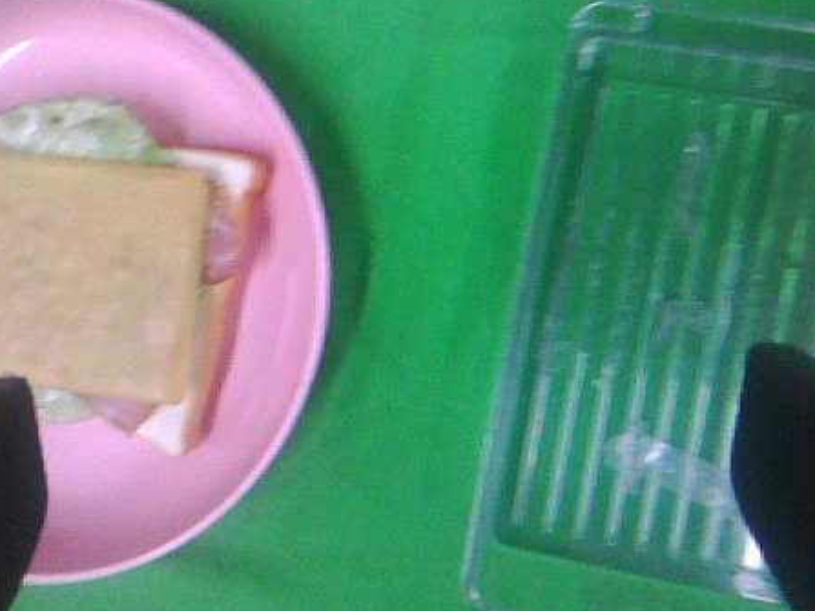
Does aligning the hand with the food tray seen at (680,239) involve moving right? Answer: yes
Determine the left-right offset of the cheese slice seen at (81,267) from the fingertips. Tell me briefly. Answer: Best guess: 9.8 centimeters left.
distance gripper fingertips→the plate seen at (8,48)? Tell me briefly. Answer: Around 28.2 centimeters to the plate seen at (8,48).
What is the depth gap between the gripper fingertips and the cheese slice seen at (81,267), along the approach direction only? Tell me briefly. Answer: 19.4 centimeters forward.
